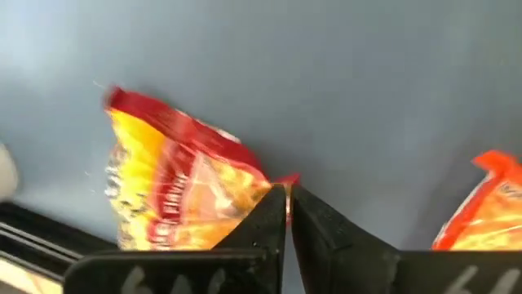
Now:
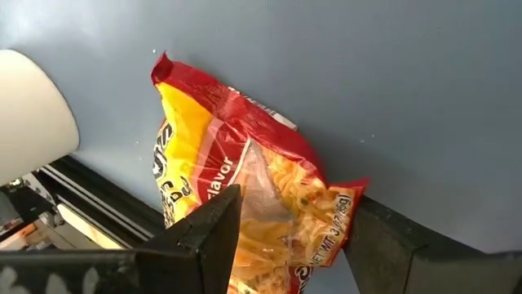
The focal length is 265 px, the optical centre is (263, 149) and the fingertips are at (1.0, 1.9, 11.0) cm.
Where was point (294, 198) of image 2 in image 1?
[246, 198]
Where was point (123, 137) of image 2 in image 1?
[71, 172]
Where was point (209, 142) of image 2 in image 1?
[164, 160]
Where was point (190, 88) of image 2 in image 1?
[144, 114]
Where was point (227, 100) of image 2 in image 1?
[179, 123]
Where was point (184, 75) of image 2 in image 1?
[138, 103]
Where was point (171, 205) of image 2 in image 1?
[129, 223]
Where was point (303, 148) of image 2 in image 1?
[248, 157]
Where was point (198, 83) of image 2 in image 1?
[151, 110]
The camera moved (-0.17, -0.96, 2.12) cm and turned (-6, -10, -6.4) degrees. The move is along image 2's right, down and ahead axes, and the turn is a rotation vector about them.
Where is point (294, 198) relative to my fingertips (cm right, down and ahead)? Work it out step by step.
In image 1: (246, 198)
Lens distortion: small
Corrected for the turn = (246, 198) rotated by (6, 10, 6.4) degrees = (288, 170)
Parallax in y = 170 - 198 = -28 px
Pixels from centre = 170 - 149 = 21 px
Depth = (focal length * move down - pixels from centre * move ahead) / parallax = (265 * (-0.96) - 21 * 2.12) / (-28) = (-254.4 - 44.52) / (-28) = -298.92 / (-28) = 10.7 cm
Right of the camera = (x - centre x) * depth / focal length = (294 - 263) * 10.7 / 265 = 1.3 cm
Down from the camera = (y - centre y) * depth / focal length = (198 - 149) * 10.7 / 265 = 2.0 cm
From the fingertips = (right, down, depth) - fingertips = (1.3, 2.0, 10.7) - (1.0, 1.9, 11.0) = (0.3, 0.1, -0.3) cm
Between the fingers? yes
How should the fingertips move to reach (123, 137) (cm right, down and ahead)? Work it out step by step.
In image 1: (71, 172)
Lens distortion: small
Corrected for the turn = (71, 172) rotated by (6, 10, 6.4) degrees = (134, 126)
Parallax in x = 134 - 123 = 11 px
Pixels from centre = 134 - 263 = -129 px
Depth = (focal length * move right - pixels from centre * move ahead) / parallax = (265 * (-0.17) - (-129) * 2.12) / 11 = (-45.05 - (-273.48)) / 11 = 228.43 / 11 = 20.8 cm
Right of the camera = (x - centre x) * depth / focal length = (123 - 263) * 20.8 / 265 = -11.0 cm
Down from the camera = (y - centre y) * depth / focal length = (137 - 149) * 20.8 / 265 = -0.9 cm
From the fingertips = (right, down, depth) - fingertips = (-11.0, -0.9, 20.8) - (1.0, 1.9, 11.0) = (-12.0, -2.8, 9.8) cm
Between the fingers? no
